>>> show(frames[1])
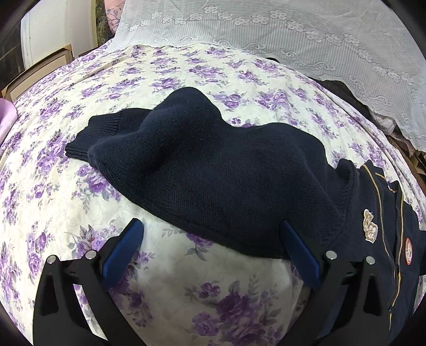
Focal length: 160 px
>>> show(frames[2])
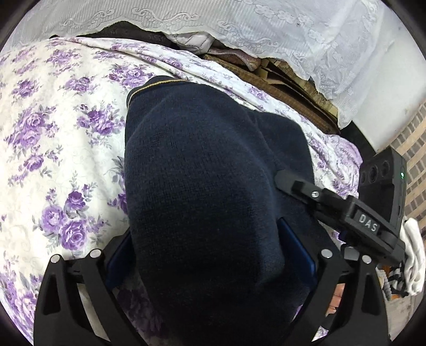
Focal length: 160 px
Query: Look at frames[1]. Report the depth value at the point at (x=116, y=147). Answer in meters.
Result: The camera sees the point at (x=116, y=147) at a depth of 0.087 metres.
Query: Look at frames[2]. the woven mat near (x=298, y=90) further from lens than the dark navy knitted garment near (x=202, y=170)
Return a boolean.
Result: true
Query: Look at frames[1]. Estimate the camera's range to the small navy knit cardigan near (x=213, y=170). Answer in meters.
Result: The z-distance from the camera to the small navy knit cardigan near (x=213, y=170) is 0.120 metres.
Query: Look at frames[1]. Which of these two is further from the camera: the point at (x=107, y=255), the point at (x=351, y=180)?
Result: For the point at (x=107, y=255) versus the point at (x=351, y=180), the deeper object is the point at (x=351, y=180).
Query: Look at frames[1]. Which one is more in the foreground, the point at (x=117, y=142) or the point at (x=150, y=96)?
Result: The nearer to the camera, of the point at (x=117, y=142) and the point at (x=150, y=96), is the point at (x=117, y=142).
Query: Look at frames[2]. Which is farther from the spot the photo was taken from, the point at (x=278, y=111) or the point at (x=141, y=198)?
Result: Looking at the point at (x=278, y=111) and the point at (x=141, y=198), the one further back is the point at (x=278, y=111).
